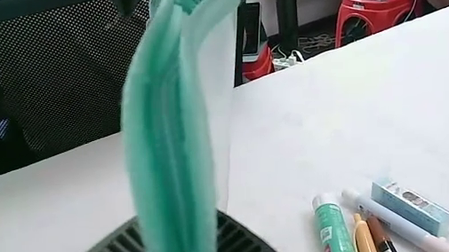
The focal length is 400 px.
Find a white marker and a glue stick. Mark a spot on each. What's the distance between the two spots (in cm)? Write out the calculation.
White marker: at (420, 237), depth ~ 27.4 cm
Glue stick: at (336, 235), depth ~ 27.3 cm
Difference in the image plane ~ 5.7 cm
Depth difference = 27.4 - 27.3 = 0.1 cm
Total distance = sqrt(difference in the image plane**2 + depth difference**2) = sqrt(5.7**2 + 0.1**2) = 5.7 cm
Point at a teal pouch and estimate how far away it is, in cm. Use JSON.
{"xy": [177, 138], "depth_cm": 10.2}
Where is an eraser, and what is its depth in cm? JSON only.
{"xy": [410, 206], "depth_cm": 28.6}
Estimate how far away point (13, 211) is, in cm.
40.4
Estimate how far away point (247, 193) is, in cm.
35.4
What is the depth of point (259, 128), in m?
0.432
